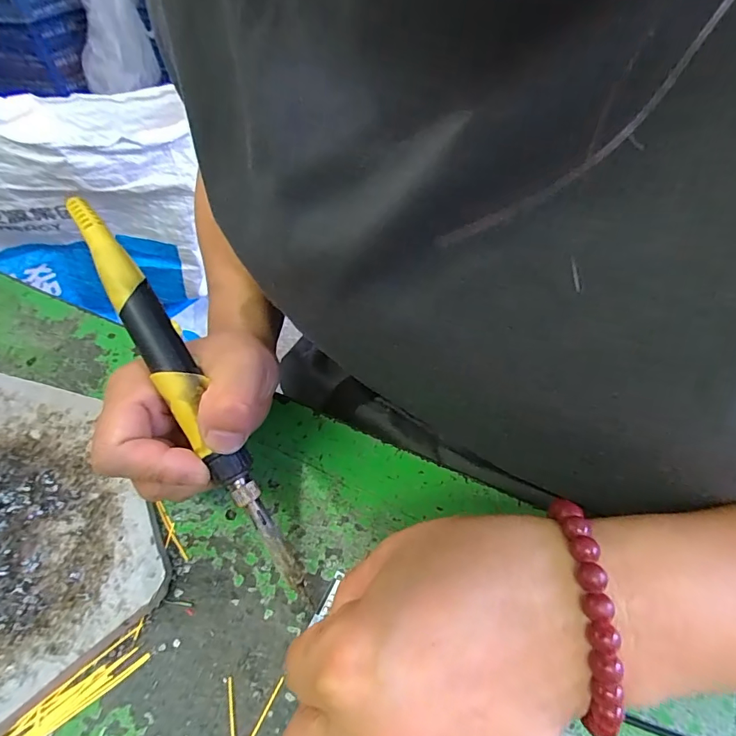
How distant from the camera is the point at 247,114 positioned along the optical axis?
7.26 inches

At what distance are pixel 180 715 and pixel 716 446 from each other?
22.3cm

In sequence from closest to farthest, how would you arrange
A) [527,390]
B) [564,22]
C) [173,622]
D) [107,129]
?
[564,22], [527,390], [173,622], [107,129]

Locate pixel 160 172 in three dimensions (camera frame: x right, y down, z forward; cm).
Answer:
(-29.2, -27.5, 62.3)

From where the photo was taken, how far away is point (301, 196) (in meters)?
0.175

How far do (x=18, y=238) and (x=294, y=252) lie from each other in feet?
2.263

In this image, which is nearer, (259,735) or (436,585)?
(436,585)

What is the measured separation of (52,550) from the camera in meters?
0.216

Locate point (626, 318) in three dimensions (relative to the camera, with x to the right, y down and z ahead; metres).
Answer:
(0.075, -0.014, 0.129)

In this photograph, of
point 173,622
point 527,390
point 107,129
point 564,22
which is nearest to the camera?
point 564,22

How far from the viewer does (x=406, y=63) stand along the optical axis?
146 millimetres

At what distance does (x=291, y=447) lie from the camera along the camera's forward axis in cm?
26.0

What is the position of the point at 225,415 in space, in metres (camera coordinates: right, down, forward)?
(-0.058, 0.019, 0.180)

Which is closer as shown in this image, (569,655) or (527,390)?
(569,655)

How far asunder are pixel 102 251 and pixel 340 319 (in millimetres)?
112

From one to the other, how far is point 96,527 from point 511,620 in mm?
202

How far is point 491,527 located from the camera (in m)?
0.149

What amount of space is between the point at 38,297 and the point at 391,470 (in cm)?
32.2

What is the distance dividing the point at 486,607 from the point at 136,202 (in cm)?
72.5

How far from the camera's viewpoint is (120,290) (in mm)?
194

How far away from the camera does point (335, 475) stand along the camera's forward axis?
0.248 meters

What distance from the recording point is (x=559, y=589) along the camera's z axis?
0.130 m

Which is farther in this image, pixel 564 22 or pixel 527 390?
pixel 527 390
